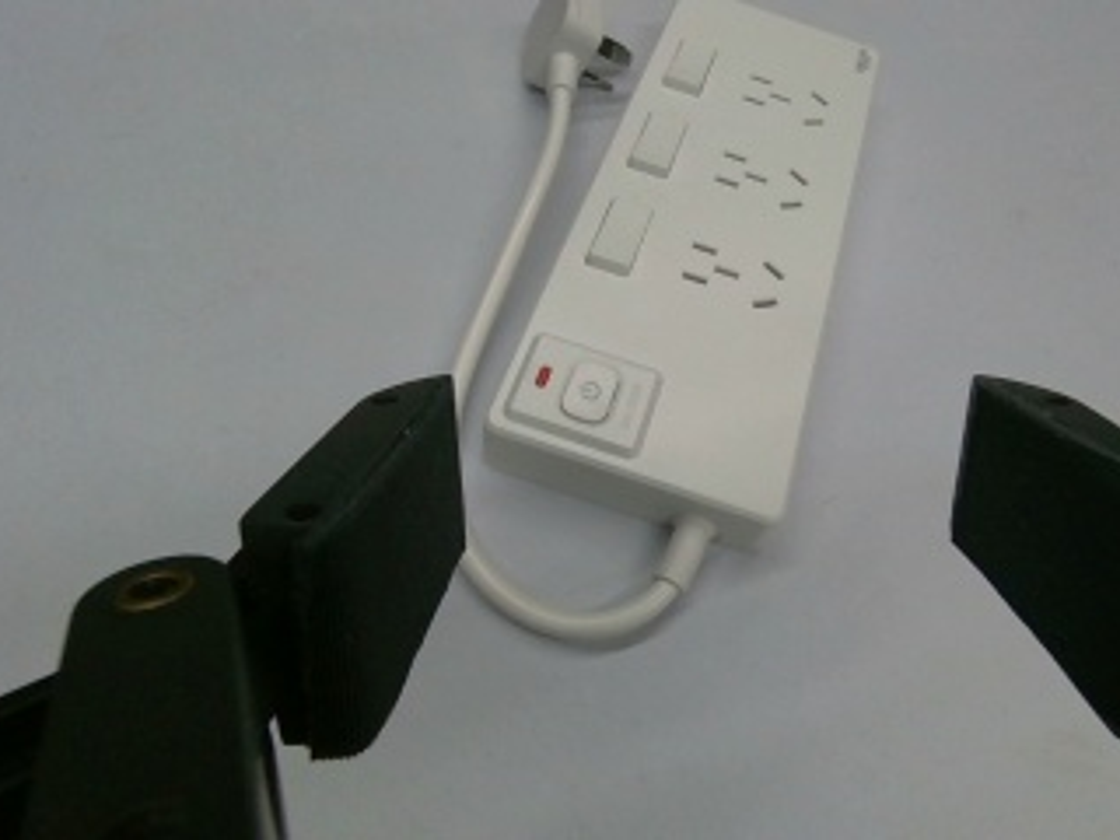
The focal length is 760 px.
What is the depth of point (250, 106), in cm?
26.7
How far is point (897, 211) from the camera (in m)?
0.297
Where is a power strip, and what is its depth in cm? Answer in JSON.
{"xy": [649, 411], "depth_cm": 21.2}
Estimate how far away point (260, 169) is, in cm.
25.6
